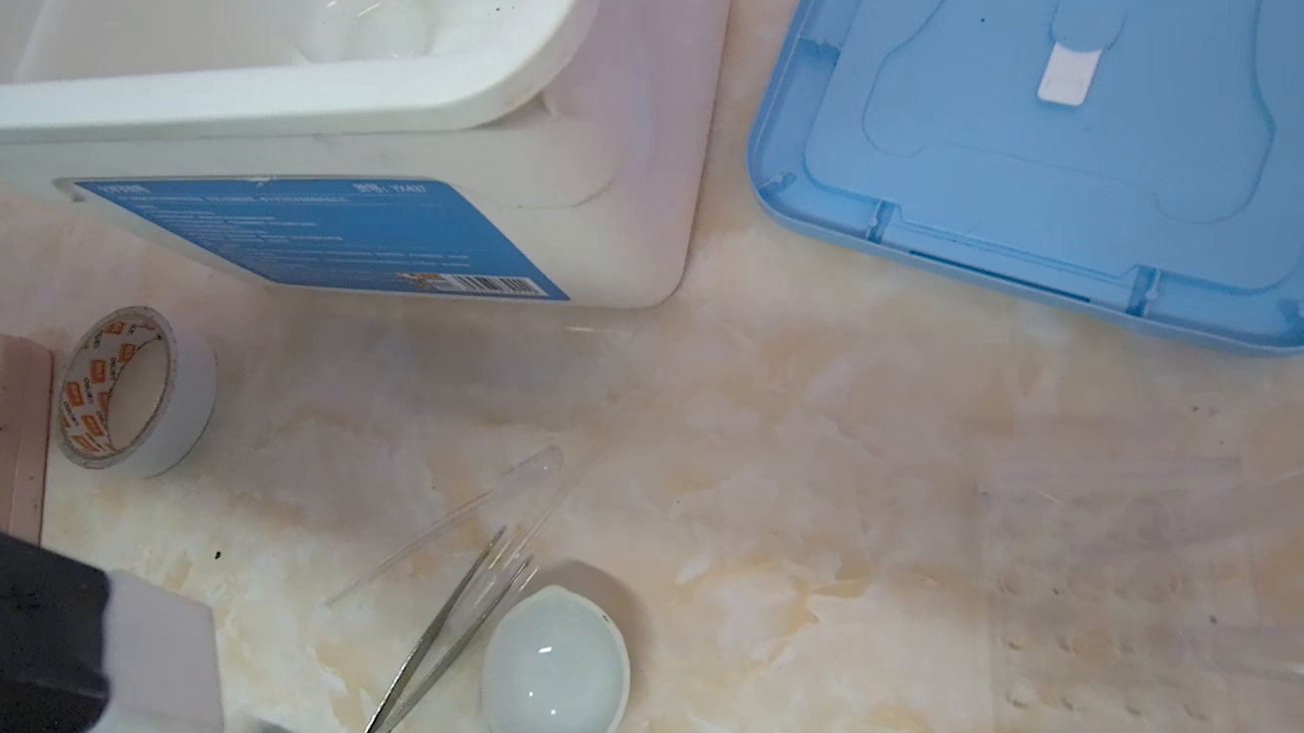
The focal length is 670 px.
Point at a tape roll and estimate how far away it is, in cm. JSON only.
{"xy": [113, 345], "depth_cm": 39.5}
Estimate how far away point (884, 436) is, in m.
0.278
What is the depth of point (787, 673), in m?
0.268
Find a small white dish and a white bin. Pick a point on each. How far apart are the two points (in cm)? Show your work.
Small white dish: pixel (556, 668), depth ≈ 28.1 cm
White bin: pixel (14, 31), depth ≈ 29.4 cm
Difference in the image plane ≈ 35.4 cm
Depth difference = 29.4 − 28.1 = 1.3 cm
Total distance = √(difference in the image plane² + depth difference²) = √(35.4² + 1.3²) = 35.4 cm
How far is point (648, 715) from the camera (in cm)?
28.0
